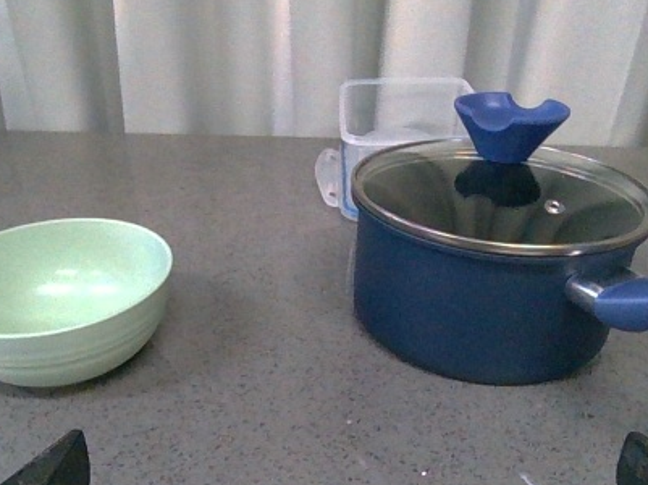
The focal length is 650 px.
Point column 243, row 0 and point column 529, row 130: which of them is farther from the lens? point column 243, row 0
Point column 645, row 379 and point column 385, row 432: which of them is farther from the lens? point column 645, row 379
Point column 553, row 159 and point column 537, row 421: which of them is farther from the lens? point column 553, row 159
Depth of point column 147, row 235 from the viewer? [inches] 15.6
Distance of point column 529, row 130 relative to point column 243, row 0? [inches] 18.9
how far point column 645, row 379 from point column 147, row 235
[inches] 12.1
